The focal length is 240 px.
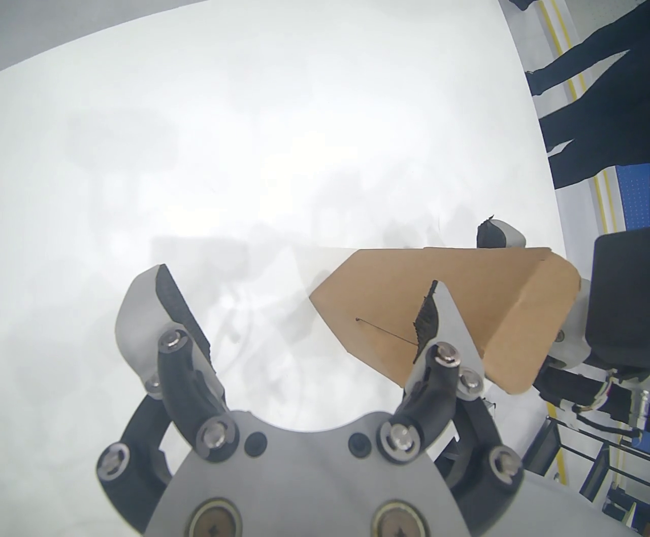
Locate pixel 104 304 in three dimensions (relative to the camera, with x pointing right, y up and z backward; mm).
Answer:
(-145, -22, -164)

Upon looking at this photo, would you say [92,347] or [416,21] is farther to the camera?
[416,21]

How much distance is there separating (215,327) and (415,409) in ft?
0.563

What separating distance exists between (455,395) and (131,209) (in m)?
0.213

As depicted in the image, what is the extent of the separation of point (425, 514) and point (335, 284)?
18.1 cm

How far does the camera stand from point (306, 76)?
0.215 meters

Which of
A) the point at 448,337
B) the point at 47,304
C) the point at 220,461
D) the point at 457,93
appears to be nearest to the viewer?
the point at 220,461

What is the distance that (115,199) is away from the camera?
0.163 m

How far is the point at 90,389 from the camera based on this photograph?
16.2cm

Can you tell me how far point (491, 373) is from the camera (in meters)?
0.109

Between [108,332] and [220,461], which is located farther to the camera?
[108,332]

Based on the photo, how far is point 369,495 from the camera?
0.155ft

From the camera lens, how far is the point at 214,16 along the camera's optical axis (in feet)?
0.573

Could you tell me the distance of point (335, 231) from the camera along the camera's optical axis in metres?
0.242

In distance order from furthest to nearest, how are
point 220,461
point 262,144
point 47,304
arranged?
point 262,144 > point 47,304 > point 220,461

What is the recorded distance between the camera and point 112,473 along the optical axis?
58 mm

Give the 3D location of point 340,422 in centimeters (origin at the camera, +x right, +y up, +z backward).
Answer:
(3.3, -16.4, -26.2)

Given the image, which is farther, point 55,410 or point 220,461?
point 55,410

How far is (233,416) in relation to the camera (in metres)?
0.062

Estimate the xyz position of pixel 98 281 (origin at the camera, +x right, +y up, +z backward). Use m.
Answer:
(-0.147, -0.006, -0.162)

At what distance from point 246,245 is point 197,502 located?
0.178 m

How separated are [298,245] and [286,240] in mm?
13

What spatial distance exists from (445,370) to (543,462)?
2696 millimetres
